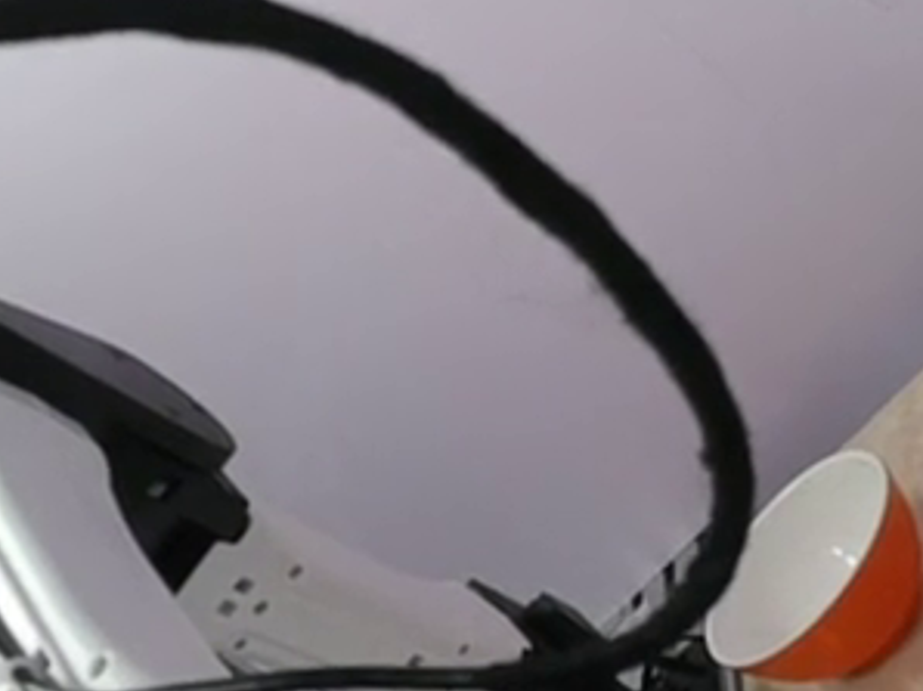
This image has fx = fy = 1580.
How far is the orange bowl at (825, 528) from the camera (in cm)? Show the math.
Real size ~ 10.4 cm
Edges: (782, 681), (884, 469)
Size in pixels = sqrt((884 - 782)**2 + (681 - 469)**2) = 235 px
Distance from the camera = focal length * real size / size in pixels = 1580 * 10.4 / 235 = 69.9 cm
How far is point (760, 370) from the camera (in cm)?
90.8
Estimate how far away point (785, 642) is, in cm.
66.9
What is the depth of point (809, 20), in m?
0.806
